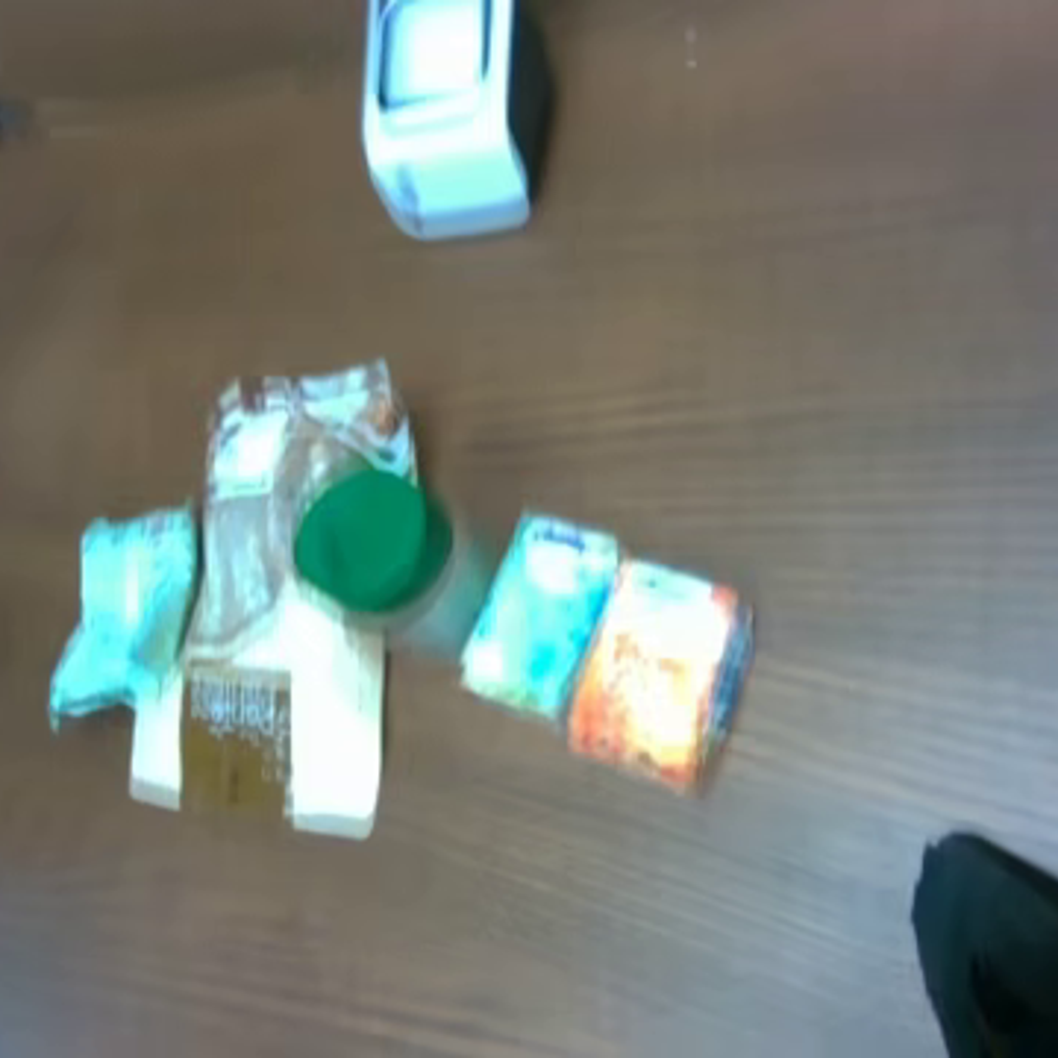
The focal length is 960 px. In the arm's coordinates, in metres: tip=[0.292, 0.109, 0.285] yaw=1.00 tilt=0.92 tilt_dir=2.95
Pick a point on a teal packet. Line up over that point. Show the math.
Teal packet: at (521, 656)
Where the gripper would land: (827, 918)
Offset right in the picture: about -0.107 m
Offset up in the picture: about 0.101 m
Picture right, in the arm's axes = (cos(yaw), sin(yaw)) = (cos(1.00), sin(1.00)) = (0.540, 0.841)
Picture up, in the arm's axes = (-sin(yaw), cos(yaw)) = (-0.841, 0.540)
Move = offset right * picture right + offset up * picture up = -0.107 * (0.540, 0.841) + 0.101 * (-0.841, 0.540) = (-0.143, -0.035) m
Goal = tip + move = (0.292, 0.109) + (-0.143, -0.035) = (0.149, 0.074) m
Distance to move = sqrt((-0.143)^2 + (-0.035)^2) = 0.147 m
Lined up before moving (within 0.02 m)? 0.147 >= 0.02, so no
